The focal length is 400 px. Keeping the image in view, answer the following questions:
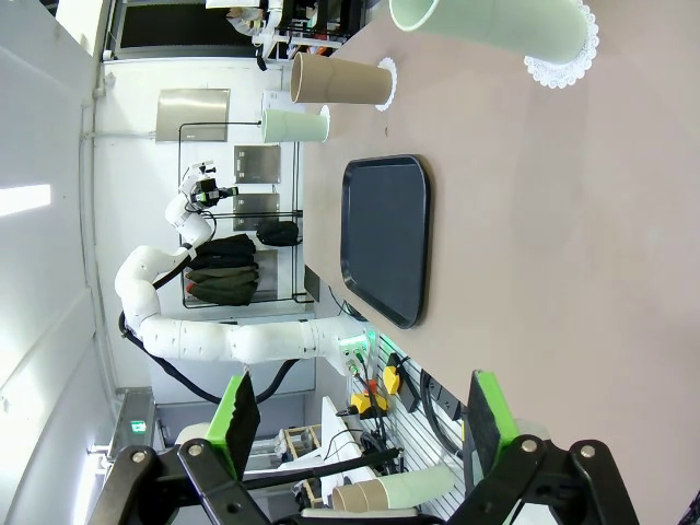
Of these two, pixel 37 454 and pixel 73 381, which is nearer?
pixel 37 454

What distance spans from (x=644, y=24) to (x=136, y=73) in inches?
186.63

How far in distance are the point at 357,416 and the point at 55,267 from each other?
3.132m

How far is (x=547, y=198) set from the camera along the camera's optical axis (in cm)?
33.6

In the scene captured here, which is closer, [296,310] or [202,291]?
[202,291]

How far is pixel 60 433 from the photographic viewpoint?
245.8cm

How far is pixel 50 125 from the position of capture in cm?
245.8

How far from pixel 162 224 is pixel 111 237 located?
638 mm

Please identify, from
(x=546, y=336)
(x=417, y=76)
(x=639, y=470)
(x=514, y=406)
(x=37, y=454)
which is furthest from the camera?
(x=37, y=454)

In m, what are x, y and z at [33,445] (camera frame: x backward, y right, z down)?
(-1.862, -2.141, 1.132)

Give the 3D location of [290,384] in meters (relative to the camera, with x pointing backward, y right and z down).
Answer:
(-4.621, -0.736, 1.288)

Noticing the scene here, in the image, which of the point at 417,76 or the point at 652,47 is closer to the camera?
the point at 652,47

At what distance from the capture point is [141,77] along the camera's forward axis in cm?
358.0

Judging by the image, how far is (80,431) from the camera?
2.931 meters

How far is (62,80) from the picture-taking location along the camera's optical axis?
8.230 feet

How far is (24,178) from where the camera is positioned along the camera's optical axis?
6.992ft

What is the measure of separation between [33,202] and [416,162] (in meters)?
3.131

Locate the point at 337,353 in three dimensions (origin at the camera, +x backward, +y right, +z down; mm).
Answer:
(-1103, -40, 215)

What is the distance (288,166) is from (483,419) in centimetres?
450.8

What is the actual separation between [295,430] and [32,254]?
3045mm

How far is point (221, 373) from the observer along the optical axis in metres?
4.320

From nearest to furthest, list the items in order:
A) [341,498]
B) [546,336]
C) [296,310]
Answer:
[546,336] < [341,498] < [296,310]

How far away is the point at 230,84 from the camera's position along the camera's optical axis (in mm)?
3929
